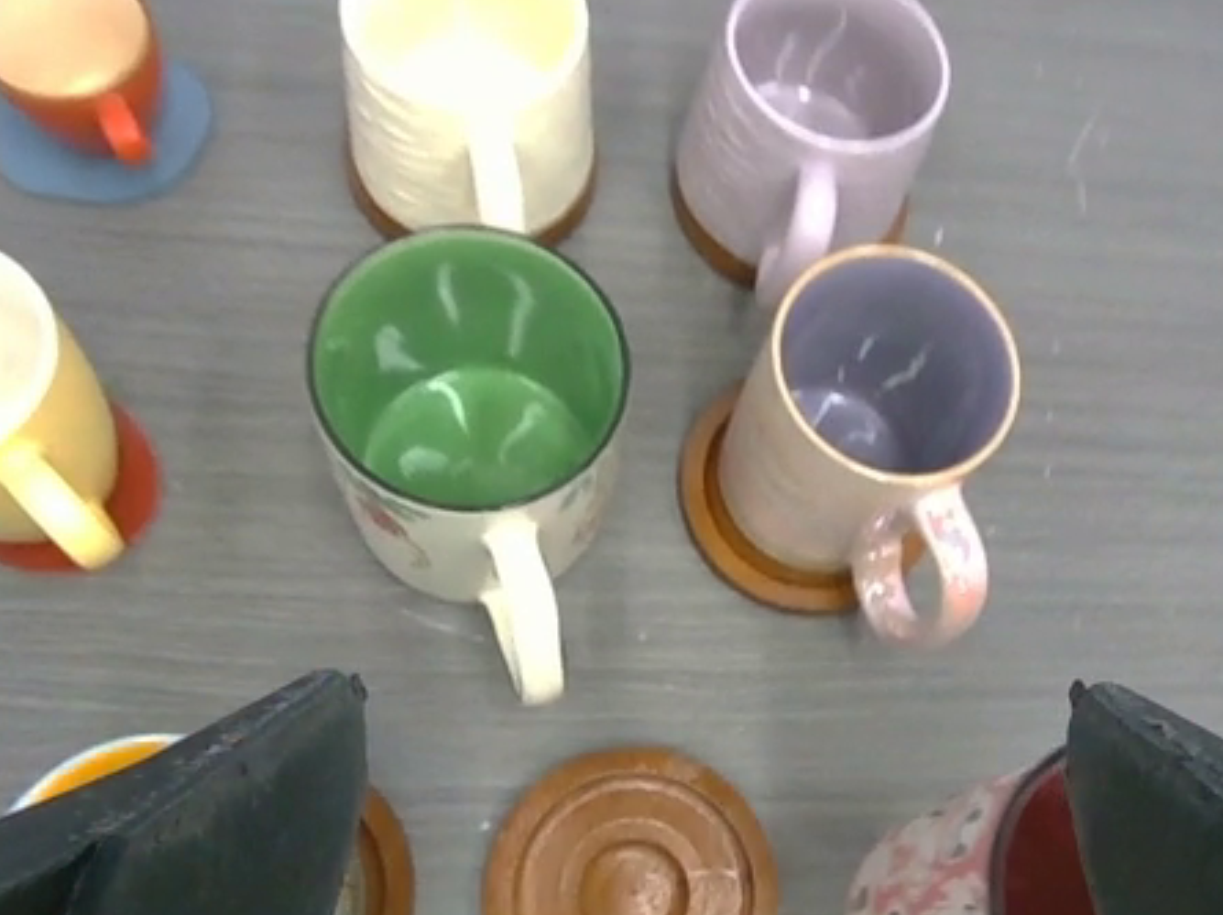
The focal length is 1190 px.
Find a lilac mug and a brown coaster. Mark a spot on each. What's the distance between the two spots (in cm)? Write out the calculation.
Lilac mug: at (825, 81), depth ≈ 50.0 cm
Brown coaster: at (633, 891), depth ≈ 44.2 cm
Gap across the image ≈ 33.5 cm
Depth gap = 50.0 - 44.2 = 5.8 cm
Total distance = √(gap across the image² + depth gap²) = √(33.5² + 5.8²) = 34.0 cm
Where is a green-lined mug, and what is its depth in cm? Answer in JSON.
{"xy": [471, 347], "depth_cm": 45.9}
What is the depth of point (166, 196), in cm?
49.9
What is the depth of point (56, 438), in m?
0.374
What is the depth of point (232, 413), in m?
0.476
